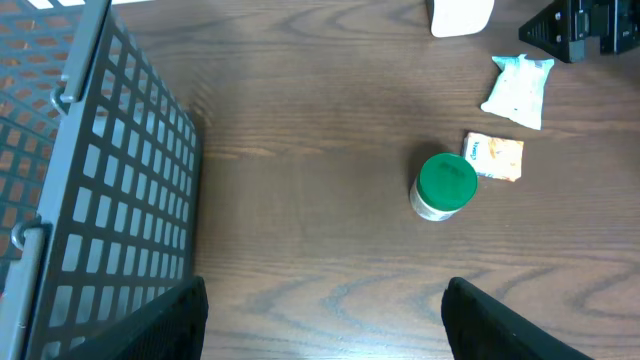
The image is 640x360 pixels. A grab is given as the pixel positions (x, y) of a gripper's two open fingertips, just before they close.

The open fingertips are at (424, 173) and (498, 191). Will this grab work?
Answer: No

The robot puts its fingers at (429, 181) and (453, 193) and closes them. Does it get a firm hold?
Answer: No

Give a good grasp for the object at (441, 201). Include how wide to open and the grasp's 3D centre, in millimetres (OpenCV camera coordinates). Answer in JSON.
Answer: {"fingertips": [[413, 165], [469, 211]], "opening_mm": 85, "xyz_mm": [144, 9, 395]}

